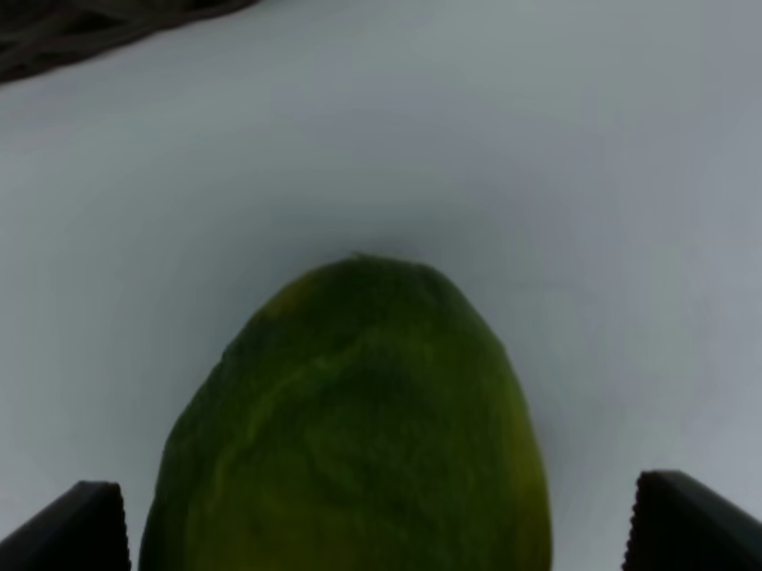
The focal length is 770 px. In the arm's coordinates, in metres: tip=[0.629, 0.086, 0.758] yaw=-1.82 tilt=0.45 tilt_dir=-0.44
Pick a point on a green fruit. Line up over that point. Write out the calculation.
Green fruit: at (352, 448)
Spot straight below the gripper: (380, 501)
Gap right in the image ≈ -0.006 m
Gap up in the image ≈ 0.012 m
Image right, in the arm's axes = (cos(yaw), sin(yaw)) = (cos(-1.82), sin(-1.82)) = (-0.247, -0.969)
Image up, in the arm's axes = (-sin(yaw), cos(yaw)) = (0.969, -0.247)
Move = gap right × image right + gap up × image up = -0.006 × (-0.247, -0.969) + 0.012 × (0.969, -0.247) = (0.013, 0.003) m
Target = tip + move = (0.629, 0.086) + (0.013, 0.003) = (0.642, 0.089) m
Distance to move = √(0.013² + 0.003²) = 0.013 m
Lined up to begin with (within 0.02 m)? 0.013 < 0.02, so yes
